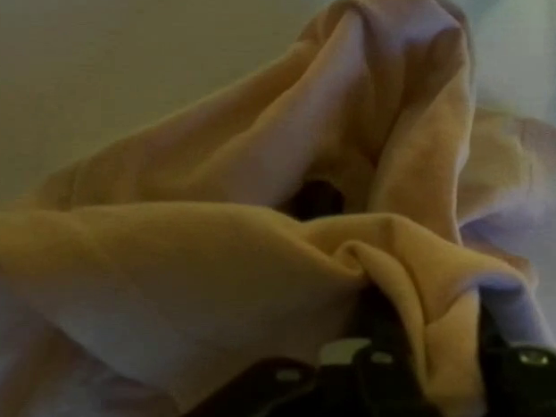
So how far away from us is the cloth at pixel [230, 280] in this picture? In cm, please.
16.2 centimeters
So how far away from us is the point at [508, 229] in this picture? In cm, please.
26.6 centimeters
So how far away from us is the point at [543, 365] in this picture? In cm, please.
12.1 centimeters
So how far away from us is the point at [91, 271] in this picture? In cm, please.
16.8 centimeters
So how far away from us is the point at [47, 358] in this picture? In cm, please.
19.8 centimeters
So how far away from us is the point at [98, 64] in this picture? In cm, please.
26.0 centimeters
